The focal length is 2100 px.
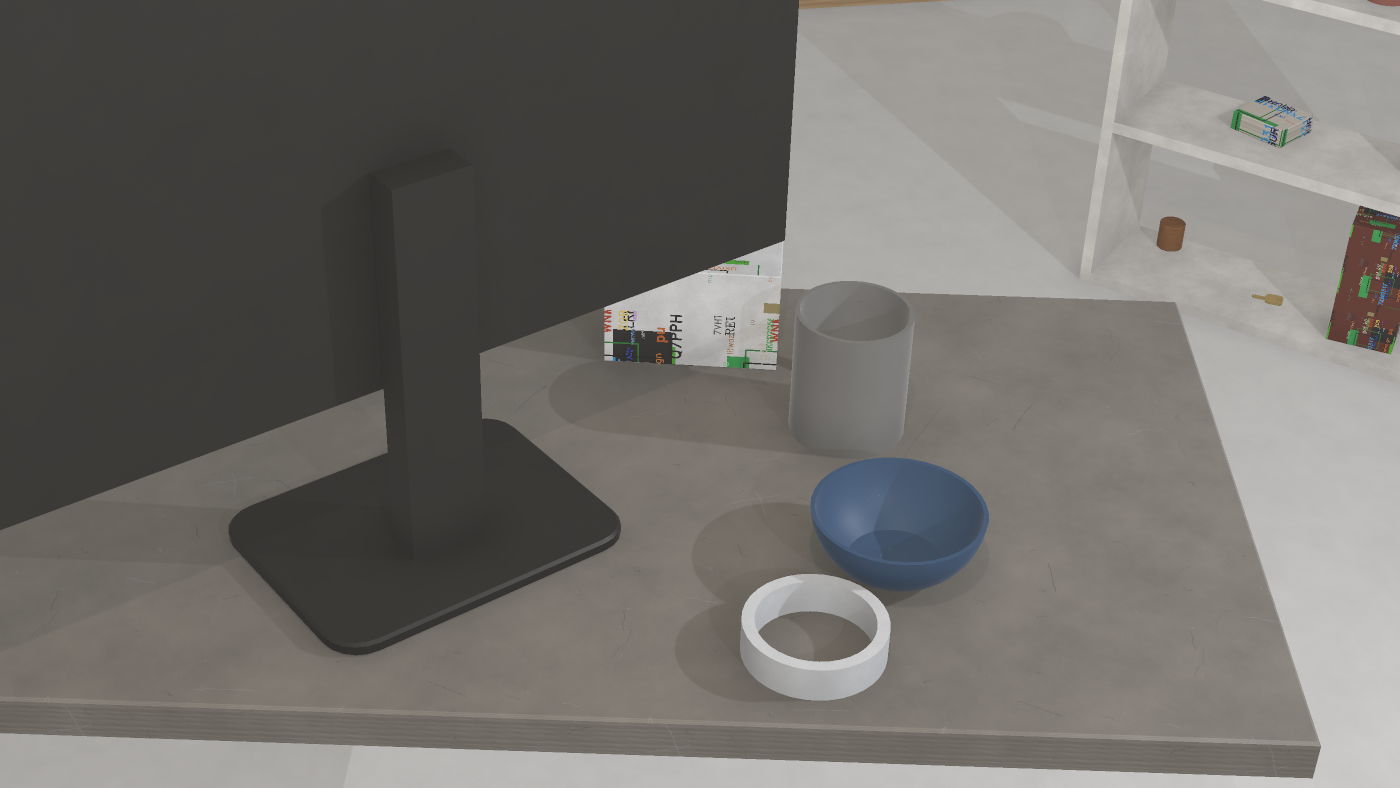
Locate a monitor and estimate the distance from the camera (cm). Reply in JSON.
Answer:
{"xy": [358, 254], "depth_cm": 124.2}

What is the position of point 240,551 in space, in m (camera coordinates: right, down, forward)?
(-0.298, 0.102, 1.362)

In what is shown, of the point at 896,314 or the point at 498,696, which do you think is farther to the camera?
the point at 896,314

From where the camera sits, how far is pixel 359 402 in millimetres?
1517

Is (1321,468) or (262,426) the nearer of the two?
(262,426)

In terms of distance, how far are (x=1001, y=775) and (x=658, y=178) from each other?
102.0 cm

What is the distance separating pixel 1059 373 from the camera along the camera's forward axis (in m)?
1.576

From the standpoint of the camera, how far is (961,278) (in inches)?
118.23

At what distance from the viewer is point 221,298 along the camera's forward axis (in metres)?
1.195

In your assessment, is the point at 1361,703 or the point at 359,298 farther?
the point at 1361,703

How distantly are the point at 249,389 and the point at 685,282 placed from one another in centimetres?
39.6

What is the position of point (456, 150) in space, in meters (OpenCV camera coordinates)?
(-0.145, -0.145, 1.251)

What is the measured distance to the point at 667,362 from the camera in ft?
5.148

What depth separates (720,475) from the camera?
1.456 m

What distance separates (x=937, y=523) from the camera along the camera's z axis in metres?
1.394

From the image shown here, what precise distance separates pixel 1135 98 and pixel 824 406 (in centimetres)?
159.4

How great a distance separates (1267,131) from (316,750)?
1.508 m

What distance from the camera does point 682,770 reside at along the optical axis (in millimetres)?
2159
